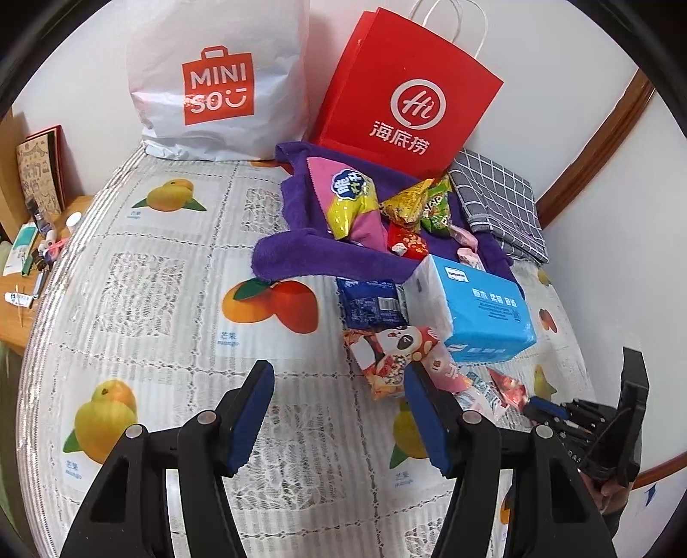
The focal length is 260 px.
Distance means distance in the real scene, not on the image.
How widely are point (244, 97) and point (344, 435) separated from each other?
1.179ft

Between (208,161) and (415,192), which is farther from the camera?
(208,161)

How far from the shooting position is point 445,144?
0.347 m

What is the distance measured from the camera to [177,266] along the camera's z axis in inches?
7.84

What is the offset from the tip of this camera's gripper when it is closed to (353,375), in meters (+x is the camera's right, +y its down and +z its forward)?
(0.012, 0.028, 0.076)

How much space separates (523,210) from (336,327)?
59.5 cm

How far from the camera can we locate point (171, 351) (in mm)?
162

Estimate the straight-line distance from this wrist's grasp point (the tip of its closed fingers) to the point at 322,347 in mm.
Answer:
82

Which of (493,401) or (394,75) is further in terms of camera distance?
(394,75)

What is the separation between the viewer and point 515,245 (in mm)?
432

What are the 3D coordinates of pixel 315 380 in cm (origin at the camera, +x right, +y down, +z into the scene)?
(-1.8, 6.3, 19.3)

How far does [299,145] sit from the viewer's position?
31.2 cm

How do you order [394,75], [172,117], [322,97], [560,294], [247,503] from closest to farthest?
1. [247,503]
2. [172,117]
3. [394,75]
4. [322,97]
5. [560,294]

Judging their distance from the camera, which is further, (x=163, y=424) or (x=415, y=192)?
(x=415, y=192)

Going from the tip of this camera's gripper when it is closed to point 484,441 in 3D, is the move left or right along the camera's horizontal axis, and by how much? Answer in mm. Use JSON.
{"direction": "right", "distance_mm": 42}

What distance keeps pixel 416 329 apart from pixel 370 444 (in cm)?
9.5

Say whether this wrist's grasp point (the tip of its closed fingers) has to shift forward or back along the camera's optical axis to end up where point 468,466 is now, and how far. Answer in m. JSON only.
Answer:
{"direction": "back", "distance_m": 0.079}

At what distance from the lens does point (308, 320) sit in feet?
0.723

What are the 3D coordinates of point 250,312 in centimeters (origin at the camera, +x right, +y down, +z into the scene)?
(-7.1, 1.1, 20.4)

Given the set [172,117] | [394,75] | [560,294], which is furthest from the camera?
[560,294]

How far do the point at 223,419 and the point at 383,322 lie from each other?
7.14 inches

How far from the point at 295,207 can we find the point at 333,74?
28.0 centimetres

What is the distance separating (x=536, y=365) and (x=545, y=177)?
0.571 m

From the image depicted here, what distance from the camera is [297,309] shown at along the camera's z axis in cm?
22.2

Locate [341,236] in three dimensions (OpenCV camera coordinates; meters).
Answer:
(0.003, -0.061, 0.255)

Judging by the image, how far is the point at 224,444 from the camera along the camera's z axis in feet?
0.205

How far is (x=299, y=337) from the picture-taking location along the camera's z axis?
20.9 centimetres
